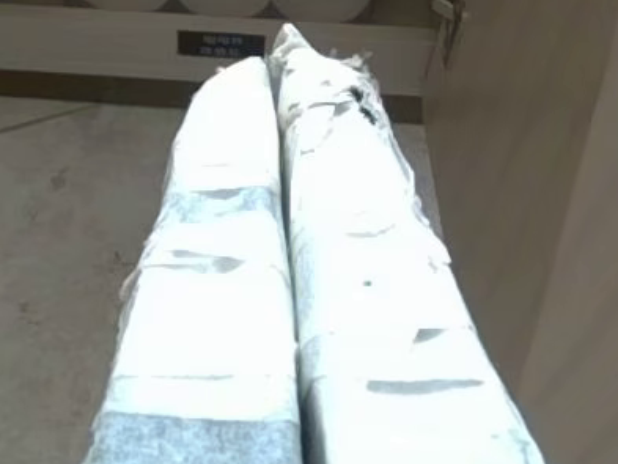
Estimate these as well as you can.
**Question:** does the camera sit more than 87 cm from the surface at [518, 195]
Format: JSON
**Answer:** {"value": false}

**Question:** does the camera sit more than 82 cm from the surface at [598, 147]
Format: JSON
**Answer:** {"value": false}

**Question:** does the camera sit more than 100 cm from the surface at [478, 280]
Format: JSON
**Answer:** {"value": false}

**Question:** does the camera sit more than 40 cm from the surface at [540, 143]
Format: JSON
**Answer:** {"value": true}

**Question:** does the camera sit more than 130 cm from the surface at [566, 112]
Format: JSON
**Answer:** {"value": false}

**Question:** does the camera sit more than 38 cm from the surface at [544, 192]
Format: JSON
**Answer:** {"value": true}

